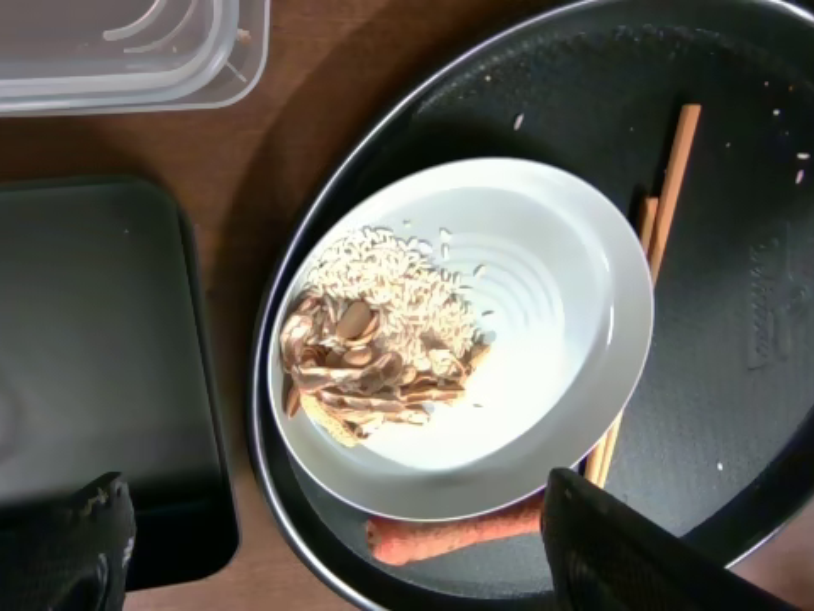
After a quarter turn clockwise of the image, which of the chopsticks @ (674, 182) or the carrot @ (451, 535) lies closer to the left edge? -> the carrot
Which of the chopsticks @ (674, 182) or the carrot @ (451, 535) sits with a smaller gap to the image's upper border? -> the chopsticks
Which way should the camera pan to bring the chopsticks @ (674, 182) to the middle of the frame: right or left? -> right
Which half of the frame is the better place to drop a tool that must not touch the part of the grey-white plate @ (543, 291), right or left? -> left
